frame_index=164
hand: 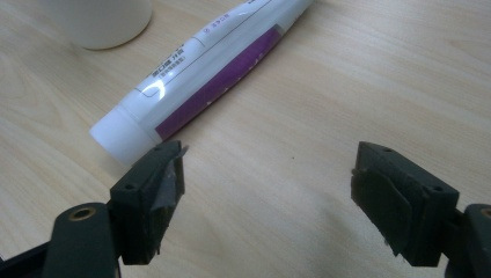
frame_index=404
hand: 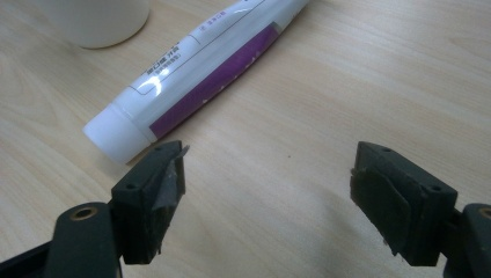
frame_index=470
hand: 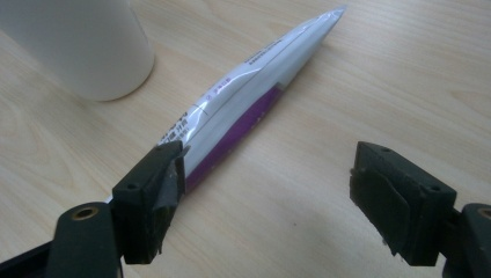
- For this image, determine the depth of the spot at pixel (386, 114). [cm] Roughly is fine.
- 17cm.
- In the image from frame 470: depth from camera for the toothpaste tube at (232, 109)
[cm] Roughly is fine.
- 16cm.
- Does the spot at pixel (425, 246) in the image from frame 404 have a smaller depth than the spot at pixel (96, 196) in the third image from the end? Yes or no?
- Yes.
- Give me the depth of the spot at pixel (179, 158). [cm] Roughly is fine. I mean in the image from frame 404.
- 9cm.
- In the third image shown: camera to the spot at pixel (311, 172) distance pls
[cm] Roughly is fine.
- 16cm.
